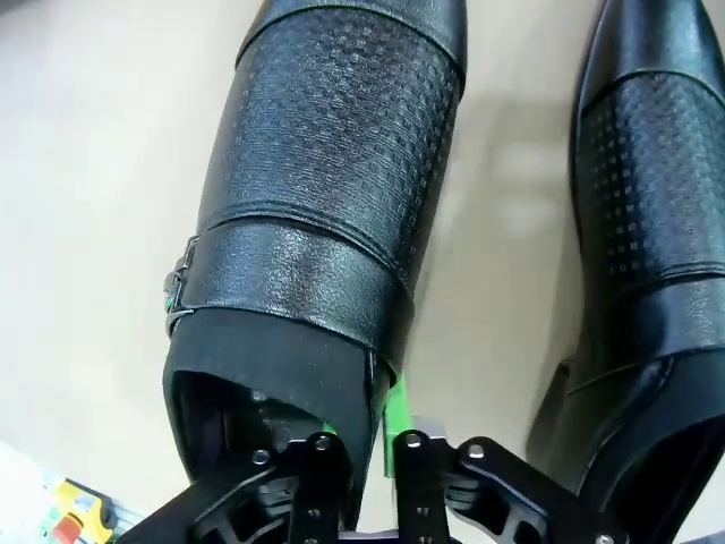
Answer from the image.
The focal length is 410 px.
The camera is 17.1 centimeters above the table.
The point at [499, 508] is 10.1 centimeters above the table.
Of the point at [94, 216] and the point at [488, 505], the point at [488, 505] is higher.
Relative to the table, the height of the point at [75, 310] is 0.0 centimeters.
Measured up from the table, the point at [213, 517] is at 11.4 centimeters.
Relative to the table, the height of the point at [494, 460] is 9.0 centimeters.
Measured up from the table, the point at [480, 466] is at 9.3 centimeters.
